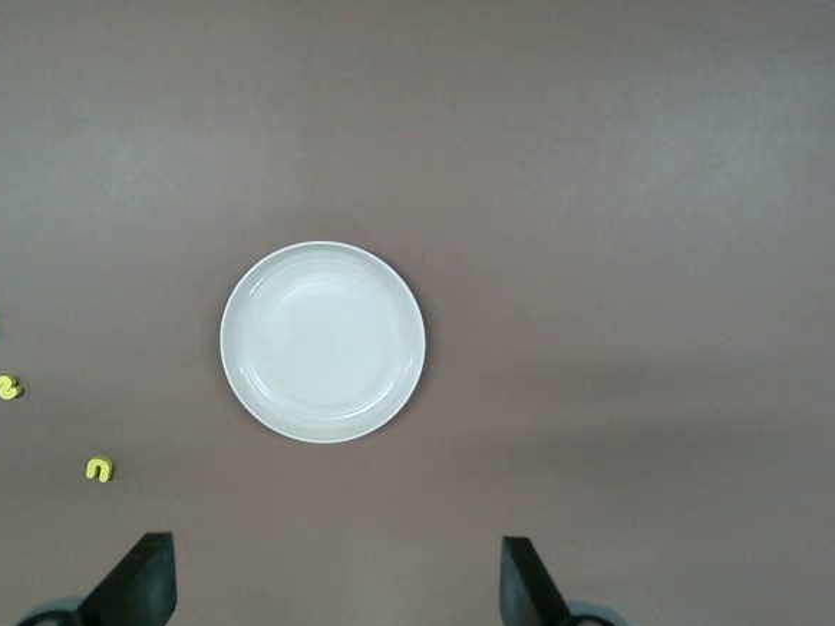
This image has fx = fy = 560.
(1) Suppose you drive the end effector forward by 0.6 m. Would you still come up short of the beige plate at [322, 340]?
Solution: No.
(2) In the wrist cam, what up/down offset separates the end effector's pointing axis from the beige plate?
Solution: Moving 0.020 m up aligns it.
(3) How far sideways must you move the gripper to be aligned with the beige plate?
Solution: My estimate is 0.043 m left.
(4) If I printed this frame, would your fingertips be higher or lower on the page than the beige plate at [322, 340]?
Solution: In the frame, the fingertips appear lower than the beige plate at [322, 340].
